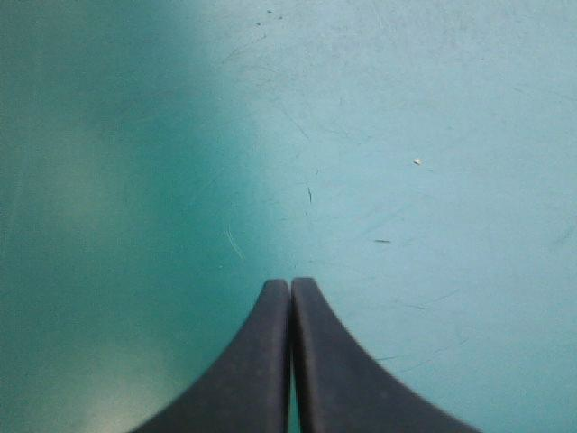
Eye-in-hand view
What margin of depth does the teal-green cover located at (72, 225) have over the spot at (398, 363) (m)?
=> 0.043 m
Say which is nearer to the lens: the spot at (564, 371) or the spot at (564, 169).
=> the spot at (564, 371)
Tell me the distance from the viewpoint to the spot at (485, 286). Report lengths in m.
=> 0.242 m
